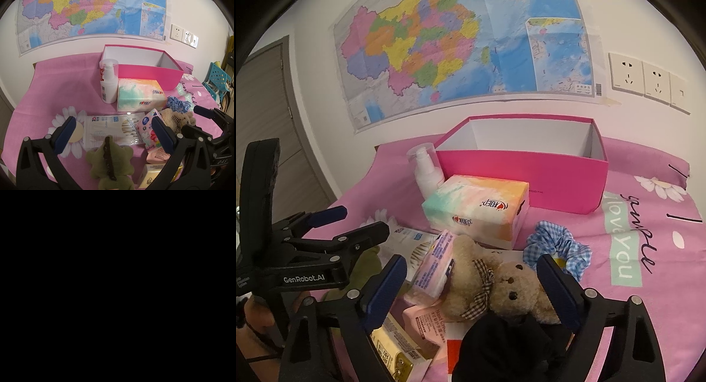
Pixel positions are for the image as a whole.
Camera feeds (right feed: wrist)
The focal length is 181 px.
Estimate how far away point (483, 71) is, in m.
0.339
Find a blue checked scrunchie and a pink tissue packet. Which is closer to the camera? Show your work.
Blue checked scrunchie: at (559, 249), depth ≈ 17.8 cm
Pink tissue packet: at (435, 264), depth ≈ 15.3 cm
Compare the depths: 15.3 < 17.8
Closer to the camera: pink tissue packet
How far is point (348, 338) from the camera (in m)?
0.039
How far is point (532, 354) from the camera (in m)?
0.085
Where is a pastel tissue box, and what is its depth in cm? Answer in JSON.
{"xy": [479, 205], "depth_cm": 21.2}
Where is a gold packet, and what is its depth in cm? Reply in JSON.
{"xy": [394, 347], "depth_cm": 10.8}
